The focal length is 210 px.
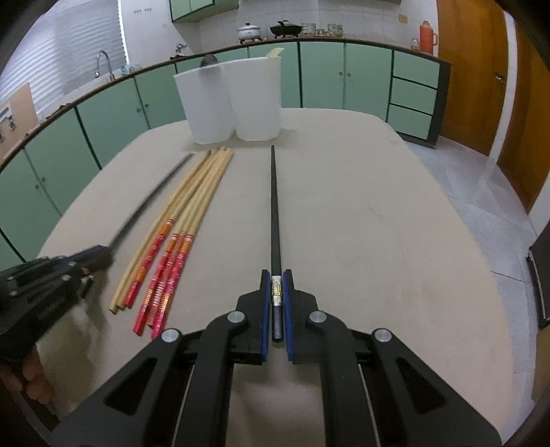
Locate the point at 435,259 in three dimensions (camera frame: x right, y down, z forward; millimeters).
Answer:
(127, 27, 131)

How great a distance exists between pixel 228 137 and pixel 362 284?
0.282 m

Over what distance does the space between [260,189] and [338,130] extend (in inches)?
7.46

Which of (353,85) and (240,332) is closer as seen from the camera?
(240,332)

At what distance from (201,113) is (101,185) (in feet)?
0.706

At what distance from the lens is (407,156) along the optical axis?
0.238 m

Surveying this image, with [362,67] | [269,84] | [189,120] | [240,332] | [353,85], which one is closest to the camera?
[240,332]

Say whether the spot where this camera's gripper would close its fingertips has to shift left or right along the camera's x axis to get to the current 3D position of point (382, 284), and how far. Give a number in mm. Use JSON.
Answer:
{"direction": "right", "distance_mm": 71}

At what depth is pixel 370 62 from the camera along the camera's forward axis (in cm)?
108.7

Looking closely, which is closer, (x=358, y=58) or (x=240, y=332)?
(x=240, y=332)

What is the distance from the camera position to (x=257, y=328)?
0.074 metres

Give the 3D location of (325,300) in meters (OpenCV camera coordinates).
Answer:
(0.031, 0.047, 0.123)

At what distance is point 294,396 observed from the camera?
8.4cm

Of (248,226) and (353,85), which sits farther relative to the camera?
(353,85)

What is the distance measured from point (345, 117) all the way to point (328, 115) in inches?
1.30

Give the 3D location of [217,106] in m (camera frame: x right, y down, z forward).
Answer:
(-0.084, -0.169, 0.259)

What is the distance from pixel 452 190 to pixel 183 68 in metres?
2.277

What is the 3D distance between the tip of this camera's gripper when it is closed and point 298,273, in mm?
17

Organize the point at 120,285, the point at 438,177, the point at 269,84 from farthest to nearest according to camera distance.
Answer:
the point at 438,177
the point at 269,84
the point at 120,285

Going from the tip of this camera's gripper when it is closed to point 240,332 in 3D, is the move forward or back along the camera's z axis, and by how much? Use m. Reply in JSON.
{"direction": "back", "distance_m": 0.058}

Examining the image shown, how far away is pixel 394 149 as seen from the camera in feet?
0.826

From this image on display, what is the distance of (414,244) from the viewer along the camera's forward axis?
0.144m

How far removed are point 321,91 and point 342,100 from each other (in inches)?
7.17

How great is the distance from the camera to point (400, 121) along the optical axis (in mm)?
1311

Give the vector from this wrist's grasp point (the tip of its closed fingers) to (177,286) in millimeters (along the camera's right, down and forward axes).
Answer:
(-72, 8, 7)

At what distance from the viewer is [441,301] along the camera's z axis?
4.22 inches

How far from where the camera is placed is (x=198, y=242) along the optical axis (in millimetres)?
164
